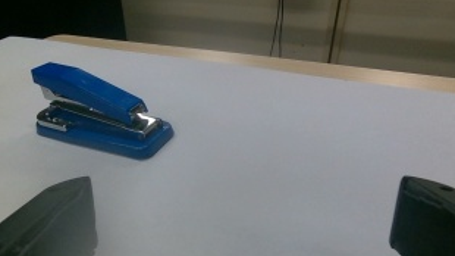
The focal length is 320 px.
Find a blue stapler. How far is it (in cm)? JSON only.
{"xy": [94, 118], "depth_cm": 27.9}
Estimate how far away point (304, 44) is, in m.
1.397
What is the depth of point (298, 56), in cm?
143.2
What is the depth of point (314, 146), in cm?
26.8
